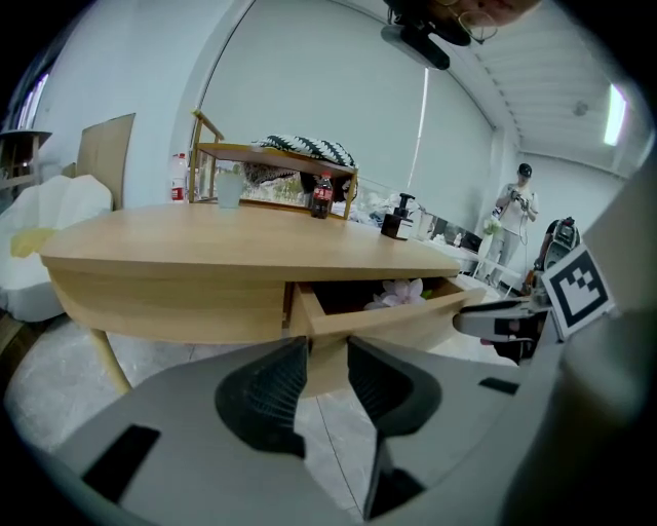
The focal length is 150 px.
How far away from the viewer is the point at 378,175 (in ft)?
3.732

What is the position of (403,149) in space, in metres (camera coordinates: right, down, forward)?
(0.657, -0.985, 1.095)

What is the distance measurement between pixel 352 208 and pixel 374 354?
1.305 metres

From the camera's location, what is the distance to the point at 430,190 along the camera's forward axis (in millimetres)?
1353

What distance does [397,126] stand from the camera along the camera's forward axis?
0.993 metres

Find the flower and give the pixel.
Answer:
(395, 294)

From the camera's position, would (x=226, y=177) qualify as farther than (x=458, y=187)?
No

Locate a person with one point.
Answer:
(513, 222)

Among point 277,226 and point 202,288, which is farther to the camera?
point 277,226

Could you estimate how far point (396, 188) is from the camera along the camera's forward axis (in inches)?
48.64

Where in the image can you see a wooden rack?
(293, 161)

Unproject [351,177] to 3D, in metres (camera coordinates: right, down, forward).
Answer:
(0.108, -0.396, 0.661)

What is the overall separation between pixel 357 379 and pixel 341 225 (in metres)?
0.426

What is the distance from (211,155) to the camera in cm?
52.4

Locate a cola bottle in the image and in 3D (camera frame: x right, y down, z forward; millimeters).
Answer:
(322, 195), at (-18, -221, 488)

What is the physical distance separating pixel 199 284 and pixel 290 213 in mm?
443

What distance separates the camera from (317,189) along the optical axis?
19.06 inches

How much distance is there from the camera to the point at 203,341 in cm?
16.0

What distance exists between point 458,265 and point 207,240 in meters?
0.460

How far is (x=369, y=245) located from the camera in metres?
0.279

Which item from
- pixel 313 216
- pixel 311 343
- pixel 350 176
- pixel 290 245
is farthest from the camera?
pixel 350 176
